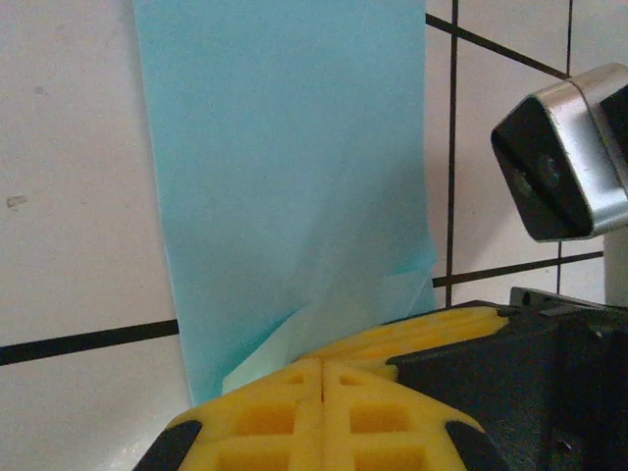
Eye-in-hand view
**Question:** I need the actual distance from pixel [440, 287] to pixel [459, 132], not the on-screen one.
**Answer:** 64 mm

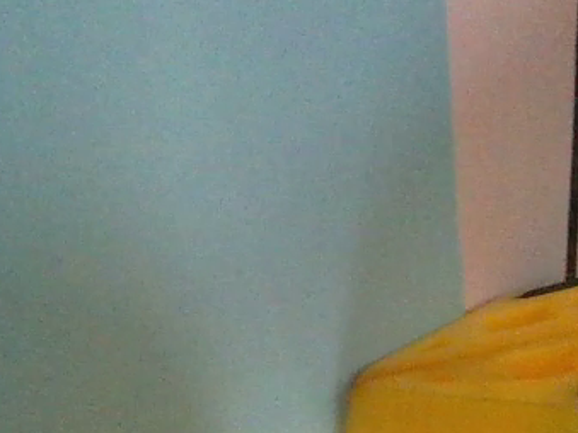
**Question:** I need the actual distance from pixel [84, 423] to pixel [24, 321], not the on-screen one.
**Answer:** 15 mm

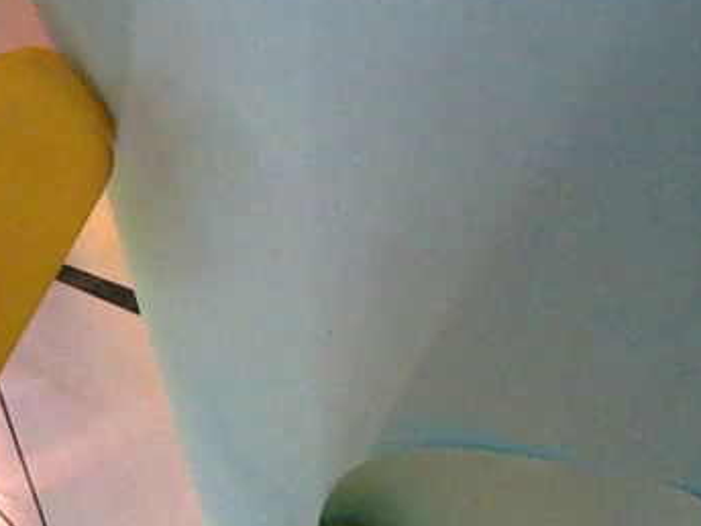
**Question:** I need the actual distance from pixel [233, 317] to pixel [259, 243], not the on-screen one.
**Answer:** 13 mm

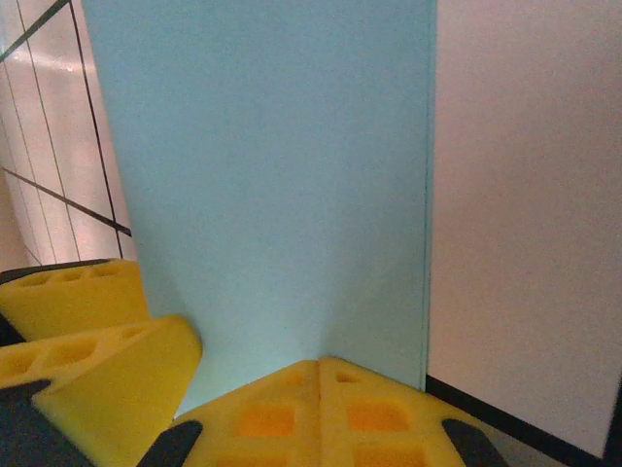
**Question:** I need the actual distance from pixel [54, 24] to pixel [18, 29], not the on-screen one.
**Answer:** 82 mm

